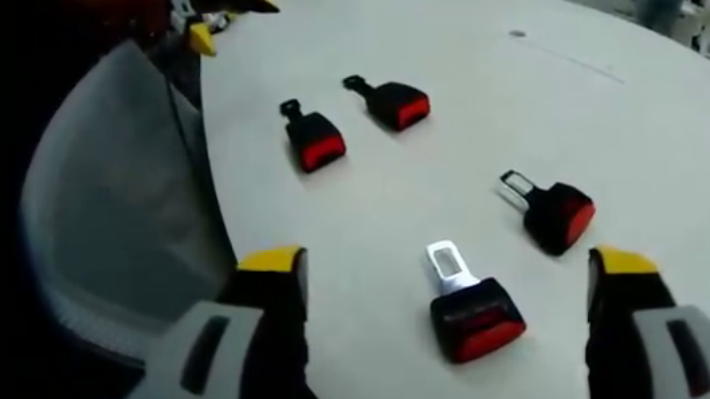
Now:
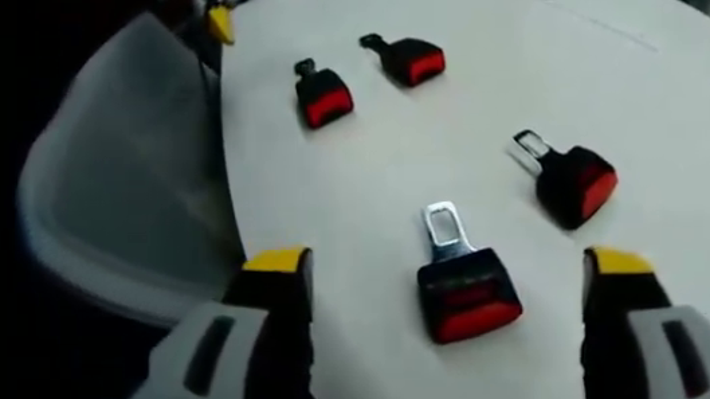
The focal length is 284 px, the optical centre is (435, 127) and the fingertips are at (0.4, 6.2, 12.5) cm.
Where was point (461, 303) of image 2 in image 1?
[475, 326]
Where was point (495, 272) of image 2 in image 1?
[500, 297]
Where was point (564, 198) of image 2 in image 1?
[550, 229]
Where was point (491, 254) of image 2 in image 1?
[494, 282]
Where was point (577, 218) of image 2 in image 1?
[563, 245]
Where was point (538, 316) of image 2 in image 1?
[539, 332]
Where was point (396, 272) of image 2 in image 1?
[408, 307]
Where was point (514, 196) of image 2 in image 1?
[505, 230]
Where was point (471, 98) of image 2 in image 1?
[456, 141]
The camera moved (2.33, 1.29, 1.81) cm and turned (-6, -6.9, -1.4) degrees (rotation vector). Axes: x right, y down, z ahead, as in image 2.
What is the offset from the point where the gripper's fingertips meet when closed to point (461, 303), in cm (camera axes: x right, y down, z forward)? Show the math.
Match in image 1: (475, 326)
Lens distortion: too large to triangulate
Depth by eye ≈ 11.9 cm
Right of the camera ≈ 1.3 cm
Down from the camera ≈ 8.6 cm
From the fingertips = (right, down, depth) − fingertips = (1.3, 8.6, 11.9) − (0.4, 6.2, 12.5) = (0.9, 2.4, -0.6) cm
Between the fingers? no
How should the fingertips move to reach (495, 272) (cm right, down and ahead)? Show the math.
Match in image 1: (500, 297)
Lens distortion: too large to triangulate
Depth by eye ≈ 13.2 cm
Right of the camera ≈ 3.1 cm
Down from the camera ≈ 7.5 cm
From the fingertips = (right, down, depth) − fingertips = (3.1, 7.5, 13.2) − (0.4, 6.2, 12.5) = (2.7, 1.3, 0.7) cm
Between the fingers? maybe
